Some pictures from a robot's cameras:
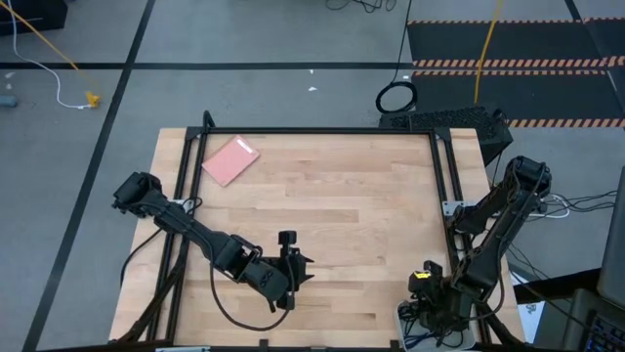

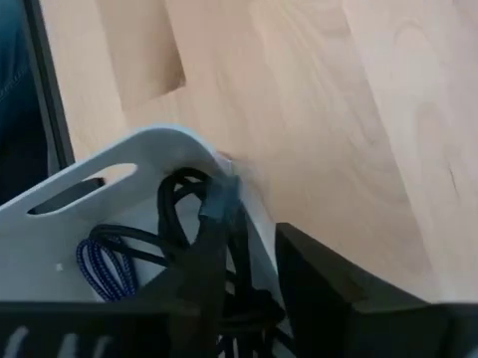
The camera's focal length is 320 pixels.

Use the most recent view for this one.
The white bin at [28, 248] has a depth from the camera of 160 millimetres.
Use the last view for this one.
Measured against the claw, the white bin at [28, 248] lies left.
